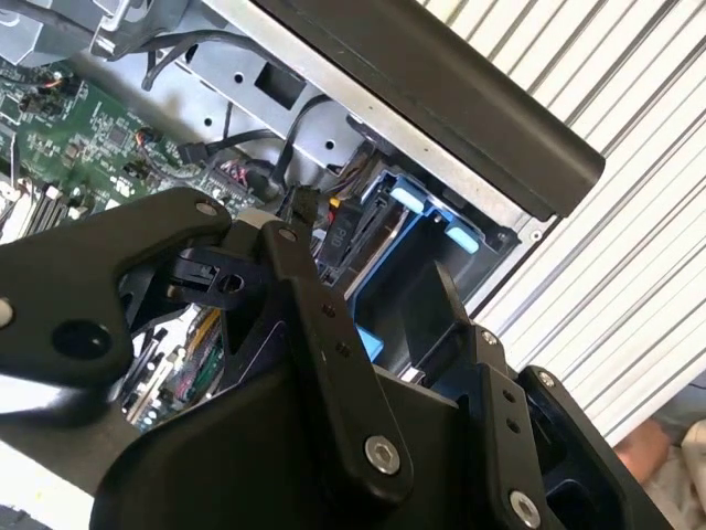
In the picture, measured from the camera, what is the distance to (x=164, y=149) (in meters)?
0.332

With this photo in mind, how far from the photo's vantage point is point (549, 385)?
0.376 ft

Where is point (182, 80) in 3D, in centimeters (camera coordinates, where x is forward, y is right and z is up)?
(32.6, -12.7, 13.8)

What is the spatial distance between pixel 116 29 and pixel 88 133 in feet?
0.600

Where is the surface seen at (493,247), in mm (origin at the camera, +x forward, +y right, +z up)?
(208, 68, 8)

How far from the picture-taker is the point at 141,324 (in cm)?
9.9

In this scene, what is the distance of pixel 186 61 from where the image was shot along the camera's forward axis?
0.237 meters

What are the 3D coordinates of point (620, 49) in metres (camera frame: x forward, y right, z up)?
(0.311, 0.194, 0.155)

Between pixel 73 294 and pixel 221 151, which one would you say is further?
pixel 221 151

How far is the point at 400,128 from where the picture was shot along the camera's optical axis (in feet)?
0.583

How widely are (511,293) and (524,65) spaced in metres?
0.182

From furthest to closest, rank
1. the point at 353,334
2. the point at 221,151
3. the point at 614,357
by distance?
1. the point at 614,357
2. the point at 221,151
3. the point at 353,334

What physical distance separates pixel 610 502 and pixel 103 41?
0.233m

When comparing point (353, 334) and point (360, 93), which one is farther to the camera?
point (360, 93)

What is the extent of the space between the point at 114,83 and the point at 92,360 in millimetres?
338

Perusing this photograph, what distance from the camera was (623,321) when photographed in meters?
0.382

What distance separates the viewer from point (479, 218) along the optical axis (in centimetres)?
20.2

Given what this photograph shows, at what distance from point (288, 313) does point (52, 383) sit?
43 millimetres

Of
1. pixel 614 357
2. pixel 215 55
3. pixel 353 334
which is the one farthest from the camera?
pixel 614 357

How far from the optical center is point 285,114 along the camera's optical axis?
0.804 feet

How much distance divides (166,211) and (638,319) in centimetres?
41.2

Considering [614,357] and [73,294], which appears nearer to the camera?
[73,294]

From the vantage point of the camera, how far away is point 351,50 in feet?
0.552
